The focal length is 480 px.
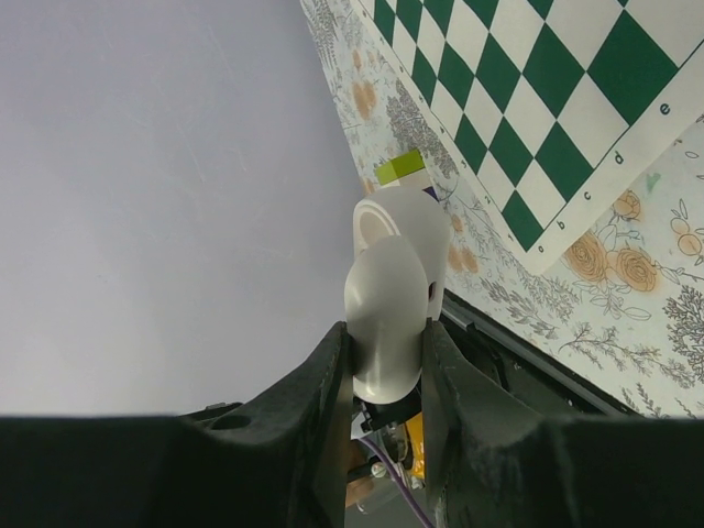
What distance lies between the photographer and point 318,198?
81.0 cm

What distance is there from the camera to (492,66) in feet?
0.99

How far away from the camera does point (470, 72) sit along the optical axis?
32.8 cm

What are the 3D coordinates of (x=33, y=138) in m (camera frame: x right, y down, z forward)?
(-0.430, -0.171, 0.677)

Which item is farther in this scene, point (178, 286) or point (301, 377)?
point (178, 286)

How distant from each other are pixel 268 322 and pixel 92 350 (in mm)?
274

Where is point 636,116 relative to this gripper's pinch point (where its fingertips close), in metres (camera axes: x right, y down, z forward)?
(0.122, -0.090, 0.064)

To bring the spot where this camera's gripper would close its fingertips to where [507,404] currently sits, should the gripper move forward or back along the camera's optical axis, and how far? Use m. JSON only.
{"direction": "back", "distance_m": 0.070}

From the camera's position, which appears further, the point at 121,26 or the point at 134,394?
the point at 134,394

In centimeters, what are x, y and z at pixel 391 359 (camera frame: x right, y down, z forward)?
(1.1, 2.6, 13.2)

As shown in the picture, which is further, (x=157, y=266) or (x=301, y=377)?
(x=157, y=266)

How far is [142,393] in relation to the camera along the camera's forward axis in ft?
2.69

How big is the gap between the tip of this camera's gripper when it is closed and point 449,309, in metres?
0.45

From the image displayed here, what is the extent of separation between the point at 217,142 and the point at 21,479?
29.87 inches

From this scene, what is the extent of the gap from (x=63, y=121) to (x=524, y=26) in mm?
650

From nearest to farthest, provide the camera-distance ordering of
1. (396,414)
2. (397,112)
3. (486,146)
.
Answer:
(486,146), (397,112), (396,414)

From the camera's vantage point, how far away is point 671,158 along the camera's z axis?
0.20 meters

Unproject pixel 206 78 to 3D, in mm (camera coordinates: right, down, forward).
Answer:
(-211, -271, 714)

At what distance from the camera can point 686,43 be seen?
0.18m

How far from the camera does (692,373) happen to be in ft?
0.80

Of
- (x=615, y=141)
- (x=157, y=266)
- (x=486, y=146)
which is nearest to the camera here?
(x=615, y=141)

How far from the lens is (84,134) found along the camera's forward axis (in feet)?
2.27

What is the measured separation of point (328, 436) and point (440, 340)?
0.04m

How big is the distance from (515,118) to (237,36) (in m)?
0.55

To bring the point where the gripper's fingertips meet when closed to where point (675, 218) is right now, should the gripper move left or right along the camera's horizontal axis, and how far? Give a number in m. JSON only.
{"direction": "right", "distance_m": 0.144}

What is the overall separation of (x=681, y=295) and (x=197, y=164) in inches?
26.49

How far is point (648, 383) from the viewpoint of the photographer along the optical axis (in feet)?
0.93
